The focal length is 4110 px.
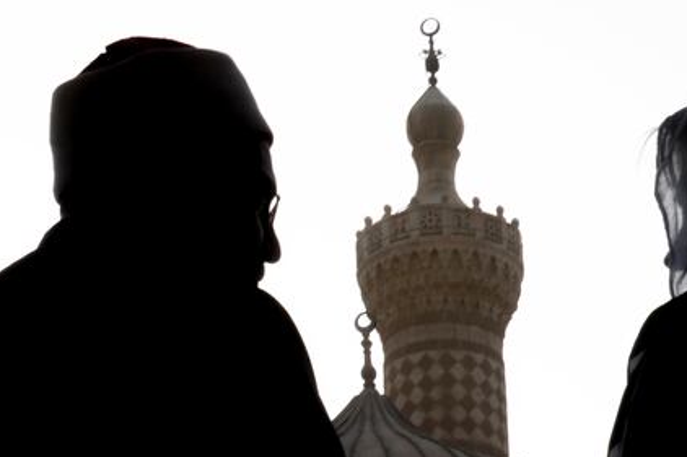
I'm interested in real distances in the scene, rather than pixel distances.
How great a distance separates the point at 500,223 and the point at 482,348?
1.57 metres

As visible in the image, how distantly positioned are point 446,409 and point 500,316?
1.40 metres

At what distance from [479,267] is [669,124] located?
31306 mm

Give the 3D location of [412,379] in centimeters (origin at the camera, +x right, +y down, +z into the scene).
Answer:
(60, 131, 3556)

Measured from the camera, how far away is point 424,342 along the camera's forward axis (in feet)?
118

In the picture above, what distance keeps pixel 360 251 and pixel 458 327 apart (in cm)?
144

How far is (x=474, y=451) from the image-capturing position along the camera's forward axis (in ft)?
116

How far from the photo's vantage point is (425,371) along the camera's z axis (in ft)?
117

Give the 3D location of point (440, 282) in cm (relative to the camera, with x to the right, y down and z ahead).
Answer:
(85, 47, 3608)

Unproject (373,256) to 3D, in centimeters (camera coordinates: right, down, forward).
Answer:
(27, 25, 3650)

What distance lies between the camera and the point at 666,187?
491cm

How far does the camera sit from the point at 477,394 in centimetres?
3543

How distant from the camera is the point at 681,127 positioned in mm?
4854

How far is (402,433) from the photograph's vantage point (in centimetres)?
2908

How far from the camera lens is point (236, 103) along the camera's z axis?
4.46 metres

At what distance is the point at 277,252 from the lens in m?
4.53
